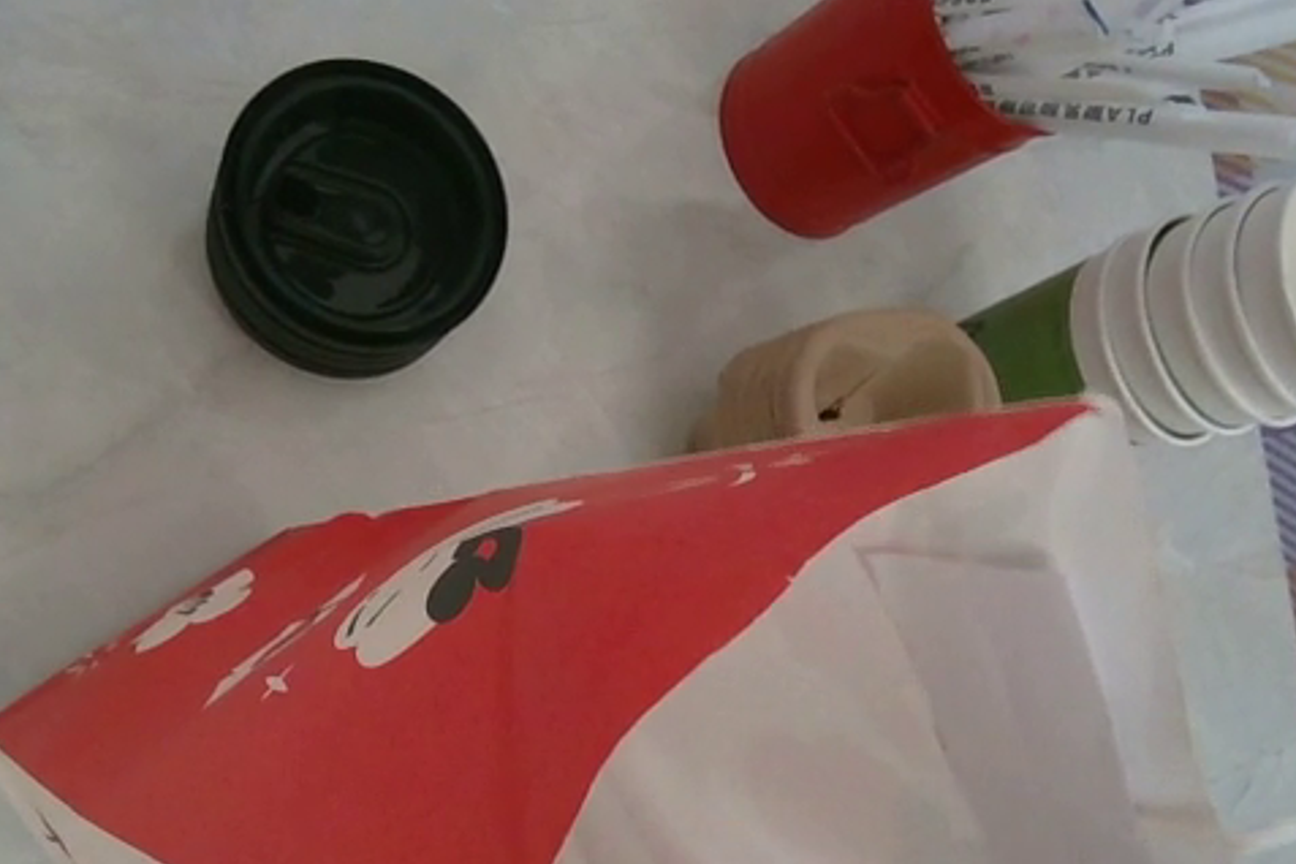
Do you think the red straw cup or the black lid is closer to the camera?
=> It looks like the black lid is nearer.
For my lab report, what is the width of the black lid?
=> Close to 88 millimeters.
